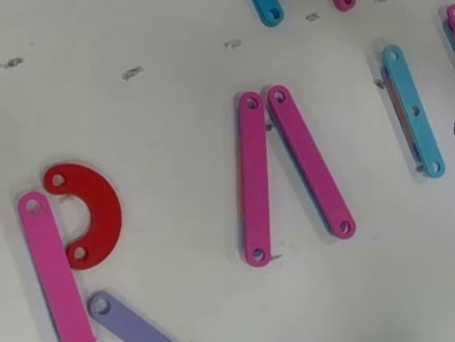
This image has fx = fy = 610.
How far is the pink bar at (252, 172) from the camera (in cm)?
45.9
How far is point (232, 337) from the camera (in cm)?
43.0
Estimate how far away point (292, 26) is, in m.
0.51
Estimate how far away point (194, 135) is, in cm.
45.5
